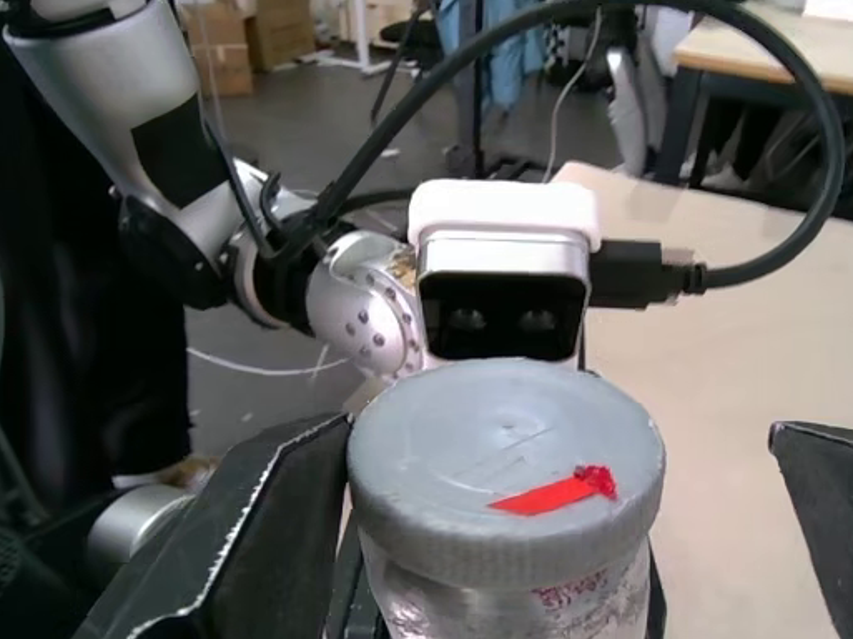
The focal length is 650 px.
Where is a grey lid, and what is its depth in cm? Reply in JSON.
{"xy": [464, 435], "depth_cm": 9.3}
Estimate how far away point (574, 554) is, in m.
0.08
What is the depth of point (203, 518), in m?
0.07
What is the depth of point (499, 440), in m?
0.09
